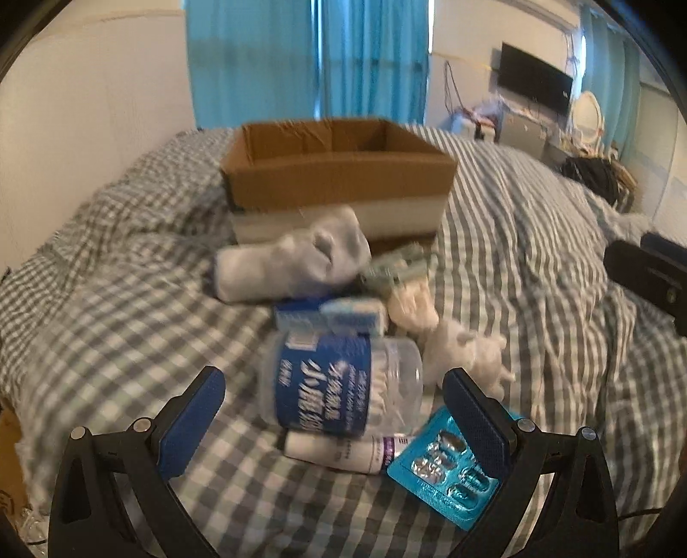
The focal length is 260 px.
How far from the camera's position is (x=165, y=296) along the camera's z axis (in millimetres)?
172

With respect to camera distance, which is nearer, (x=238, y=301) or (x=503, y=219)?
(x=238, y=301)

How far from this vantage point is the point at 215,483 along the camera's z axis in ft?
0.315

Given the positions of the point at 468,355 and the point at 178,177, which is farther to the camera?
the point at 178,177

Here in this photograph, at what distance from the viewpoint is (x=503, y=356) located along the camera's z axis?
7.17 inches

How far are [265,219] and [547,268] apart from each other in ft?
1.074

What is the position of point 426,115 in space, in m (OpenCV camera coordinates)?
(0.772, -1.474, 1.728)

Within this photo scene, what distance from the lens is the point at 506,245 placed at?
271 mm

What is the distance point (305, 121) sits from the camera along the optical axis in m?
0.305

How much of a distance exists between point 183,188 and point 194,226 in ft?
0.452

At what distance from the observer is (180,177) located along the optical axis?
1.309 ft

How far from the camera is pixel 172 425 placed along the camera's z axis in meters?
0.062

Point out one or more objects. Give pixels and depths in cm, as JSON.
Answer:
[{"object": "white tube", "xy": [339, 450], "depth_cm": 13.3}, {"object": "teal blister pack", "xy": [446, 468], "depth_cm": 12.1}, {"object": "open cardboard box", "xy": [339, 171], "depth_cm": 19.2}, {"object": "blue label", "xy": [339, 390], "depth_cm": 12.5}, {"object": "small blue-white box", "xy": [330, 317], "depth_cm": 16.3}, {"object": "white toy animal", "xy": [468, 356], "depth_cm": 15.1}]

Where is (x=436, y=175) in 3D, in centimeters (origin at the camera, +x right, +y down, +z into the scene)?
(9.5, -10.9, 21.4)

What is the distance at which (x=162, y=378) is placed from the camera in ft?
0.397

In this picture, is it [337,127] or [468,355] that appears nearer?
[468,355]

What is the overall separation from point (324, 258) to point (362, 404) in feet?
0.329

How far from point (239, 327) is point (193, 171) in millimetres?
405
